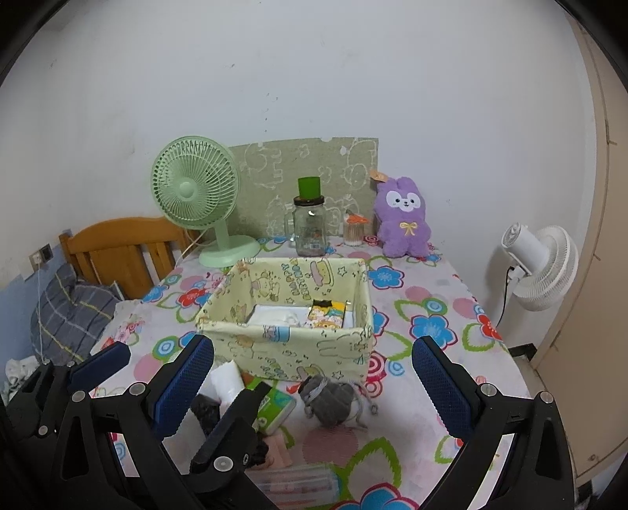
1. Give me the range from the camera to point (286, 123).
0.563 metres
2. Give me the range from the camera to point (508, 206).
0.601 metres
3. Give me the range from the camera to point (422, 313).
0.377 metres
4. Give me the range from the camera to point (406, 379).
0.269 metres
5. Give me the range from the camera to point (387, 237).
0.560 metres
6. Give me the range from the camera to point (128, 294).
0.859 metres
